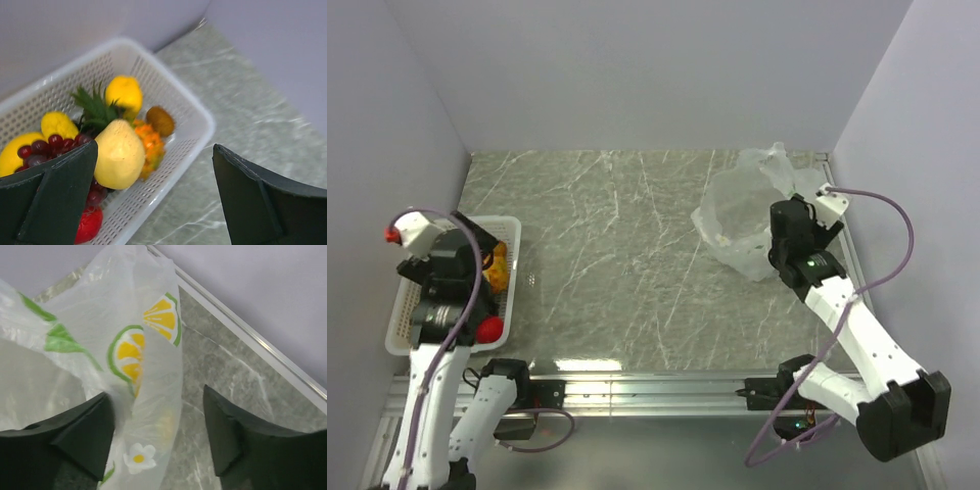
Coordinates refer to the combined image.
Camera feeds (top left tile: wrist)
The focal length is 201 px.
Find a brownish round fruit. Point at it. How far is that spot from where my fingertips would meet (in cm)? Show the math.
Where the fingertips would meet: at (154, 147), depth ≈ 14.9 cm
Brownish round fruit: at (161, 120), depth ≈ 40.0 cm
Ahead = object depth − fingertip depth = 40.0 − 14.9 = 25.1 cm
Right of the fingertips ≈ 0.4 cm
Down from the fingertips ≈ -2.5 cm
Distance = √(ahead² + right² + down²) = √(25.1² + 0.4² + (-2.5)²) = 25.2 cm
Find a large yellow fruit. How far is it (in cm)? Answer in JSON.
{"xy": [121, 156], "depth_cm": 24.5}
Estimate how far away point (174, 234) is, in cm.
38.9
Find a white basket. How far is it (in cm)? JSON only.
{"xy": [204, 122], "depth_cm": 38.3}
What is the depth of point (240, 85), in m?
0.583
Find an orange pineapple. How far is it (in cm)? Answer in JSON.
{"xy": [148, 141], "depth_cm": 33.1}
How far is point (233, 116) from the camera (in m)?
0.535
